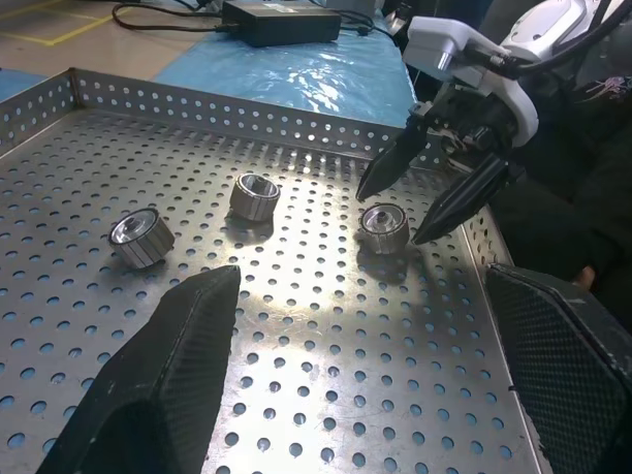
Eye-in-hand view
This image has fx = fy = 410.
(1) How far is pixel <67, 283> from where the picture was taken?
Solution: About 248 mm.
(2) Estimate how far from the lens pixel <76, 202> is.
Solution: About 307 mm.
(3) So how far away from us is pixel <252, 93> in this picture?
Solution: About 522 mm.
(4) What depth would a depth sensor at the camera report for pixel <264, 157>?
Solution: About 403 mm.
(5) Calculate the distance from pixel <67, 283> to pixel <76, 202>.
Solution: About 85 mm.
(6) How far is pixel <79, 356> from where the picture was taken?
Solution: About 210 mm.
(7) Find the distance between pixel <384, 64> and the camera.
Solution: About 746 mm.
